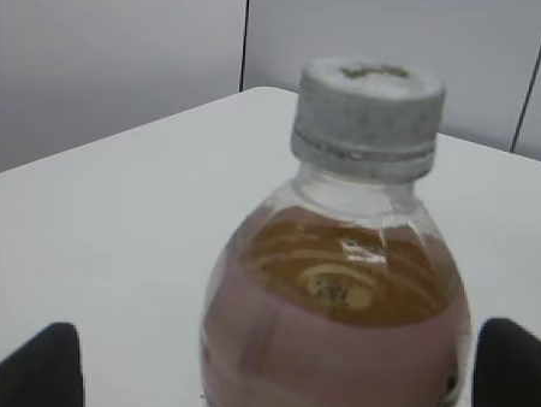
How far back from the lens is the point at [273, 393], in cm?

12.8 cm

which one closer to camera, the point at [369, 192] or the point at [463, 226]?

the point at [369, 192]

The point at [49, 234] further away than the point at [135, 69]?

no

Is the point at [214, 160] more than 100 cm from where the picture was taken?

no

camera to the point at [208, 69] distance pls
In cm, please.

80.2 cm

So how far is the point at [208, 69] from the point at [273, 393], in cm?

71.6 cm

